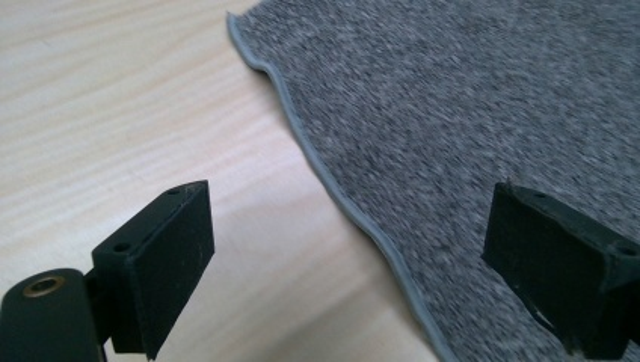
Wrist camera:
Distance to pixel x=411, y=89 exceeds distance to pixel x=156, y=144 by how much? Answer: 2.5 cm
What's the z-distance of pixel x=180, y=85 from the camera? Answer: 17.4 cm
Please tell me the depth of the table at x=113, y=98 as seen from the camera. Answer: 16.7 cm
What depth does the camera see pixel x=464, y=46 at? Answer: 20.1 cm
